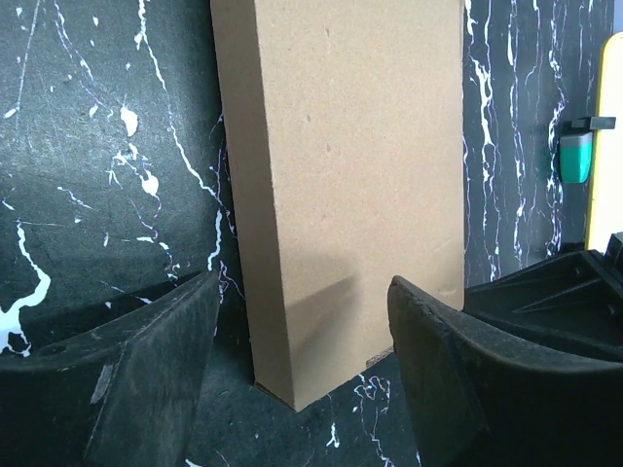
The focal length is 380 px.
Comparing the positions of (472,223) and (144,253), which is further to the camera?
(472,223)

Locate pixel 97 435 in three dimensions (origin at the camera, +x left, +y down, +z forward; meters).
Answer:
(0.037, 0.036, 0.067)

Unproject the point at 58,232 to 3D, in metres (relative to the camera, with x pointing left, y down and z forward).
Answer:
(0.076, -0.001, 0.116)

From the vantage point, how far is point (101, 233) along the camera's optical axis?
12.4cm

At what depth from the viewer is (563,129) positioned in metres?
0.415

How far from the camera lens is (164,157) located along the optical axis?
5.35 inches

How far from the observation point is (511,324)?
21.0 cm

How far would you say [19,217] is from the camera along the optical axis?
0.360 ft

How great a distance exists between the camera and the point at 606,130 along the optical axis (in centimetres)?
40.9

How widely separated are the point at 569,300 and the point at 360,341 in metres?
0.132

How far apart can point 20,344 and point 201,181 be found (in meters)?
0.077

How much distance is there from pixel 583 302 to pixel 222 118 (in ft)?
0.699

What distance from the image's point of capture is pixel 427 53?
0.180m

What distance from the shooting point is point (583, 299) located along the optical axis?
20.9 cm

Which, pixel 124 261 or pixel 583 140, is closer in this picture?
pixel 124 261

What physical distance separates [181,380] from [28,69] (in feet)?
0.328

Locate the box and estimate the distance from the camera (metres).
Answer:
(350,175), 0.153 metres

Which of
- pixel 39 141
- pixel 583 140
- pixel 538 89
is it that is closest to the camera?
pixel 39 141
